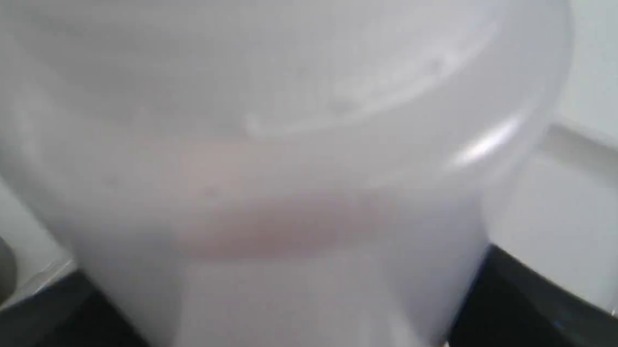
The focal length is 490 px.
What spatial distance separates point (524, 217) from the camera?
208 millimetres

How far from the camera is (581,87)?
254 millimetres

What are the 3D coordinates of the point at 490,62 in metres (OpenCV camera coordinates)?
(0.097, -0.060, 0.263)

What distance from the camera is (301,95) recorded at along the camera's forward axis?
0.734ft

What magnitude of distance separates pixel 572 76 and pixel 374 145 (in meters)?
0.125

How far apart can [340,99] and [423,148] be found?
0.045 metres

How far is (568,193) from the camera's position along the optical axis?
0.214 meters

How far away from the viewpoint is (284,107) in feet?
0.722

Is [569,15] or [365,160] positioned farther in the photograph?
[569,15]

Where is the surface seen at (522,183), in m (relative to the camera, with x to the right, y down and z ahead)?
(0.095, 0.004, 0.219)

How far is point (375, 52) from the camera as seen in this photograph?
24.1 centimetres

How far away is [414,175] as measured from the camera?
0.210 m

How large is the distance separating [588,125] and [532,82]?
0.115 ft

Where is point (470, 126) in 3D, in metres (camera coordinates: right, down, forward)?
(0.078, -0.022, 0.236)

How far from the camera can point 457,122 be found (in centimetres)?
23.7

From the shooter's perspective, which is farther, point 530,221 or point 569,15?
point 569,15

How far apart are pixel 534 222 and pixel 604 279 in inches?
1.27

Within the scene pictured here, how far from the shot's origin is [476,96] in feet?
0.815

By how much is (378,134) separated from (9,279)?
0.523 feet

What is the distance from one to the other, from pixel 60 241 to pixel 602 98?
26.4 cm
